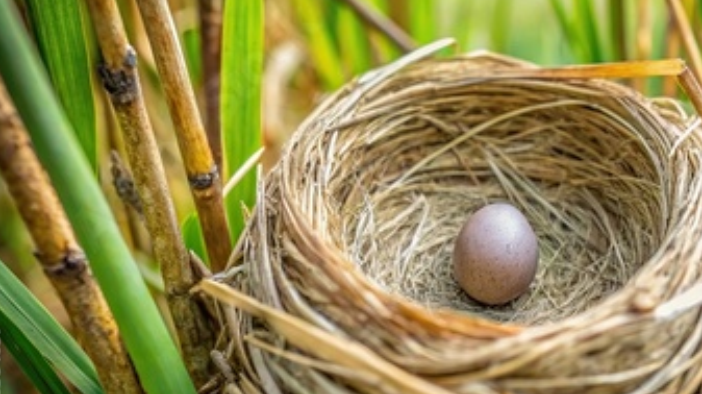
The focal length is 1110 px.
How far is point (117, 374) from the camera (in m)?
0.14
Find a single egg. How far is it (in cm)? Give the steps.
Location: (496, 255)
Edge pixels: (488, 305), (505, 205)
Apparent span = √((505 − 488)² + (305 − 205)²) = 101 px
Physical span ≈ 1.9 cm
Depth = focal length × physical span / apparent span = 1110 × 1.9 / 101 = 20.9 cm
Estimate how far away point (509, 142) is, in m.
0.22
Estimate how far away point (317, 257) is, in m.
0.16
